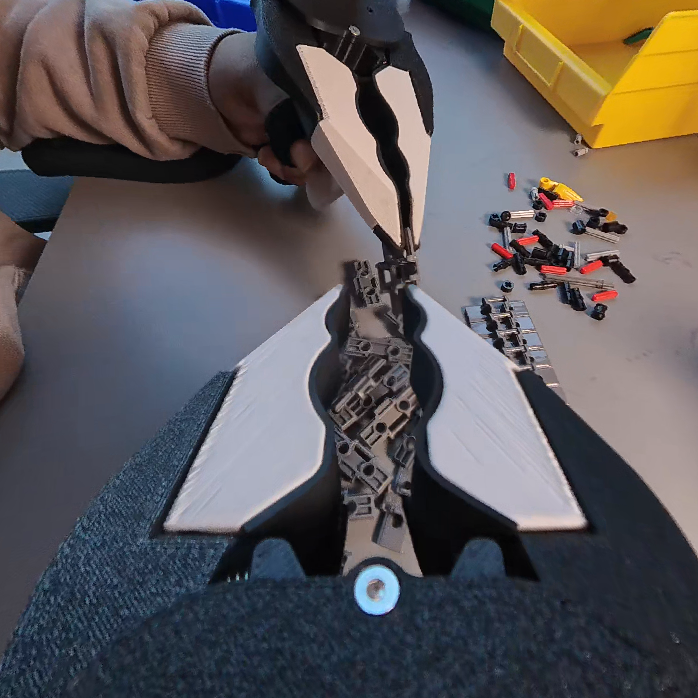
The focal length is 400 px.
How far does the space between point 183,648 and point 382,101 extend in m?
0.21

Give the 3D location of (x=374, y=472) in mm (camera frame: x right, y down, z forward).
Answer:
(14, 56, 191)

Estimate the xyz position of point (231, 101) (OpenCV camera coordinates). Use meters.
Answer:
(-0.069, -0.153, 0.245)

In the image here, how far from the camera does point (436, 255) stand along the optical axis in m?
0.27

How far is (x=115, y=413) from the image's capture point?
8.75 inches

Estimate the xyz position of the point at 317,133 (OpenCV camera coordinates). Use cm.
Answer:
(-1.3, -9.7, 17.5)

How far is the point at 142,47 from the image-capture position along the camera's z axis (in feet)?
0.83

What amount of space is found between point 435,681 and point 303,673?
0.01 meters

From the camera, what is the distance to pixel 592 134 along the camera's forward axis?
1.029ft

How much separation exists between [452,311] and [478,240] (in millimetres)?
68

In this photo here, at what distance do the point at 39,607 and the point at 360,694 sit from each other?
0.149 feet

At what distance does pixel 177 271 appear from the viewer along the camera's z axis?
0.892ft

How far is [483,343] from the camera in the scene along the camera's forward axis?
0.332 ft

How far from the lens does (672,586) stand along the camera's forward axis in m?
0.05

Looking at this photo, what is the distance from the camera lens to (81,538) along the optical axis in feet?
0.22

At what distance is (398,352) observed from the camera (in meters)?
0.22
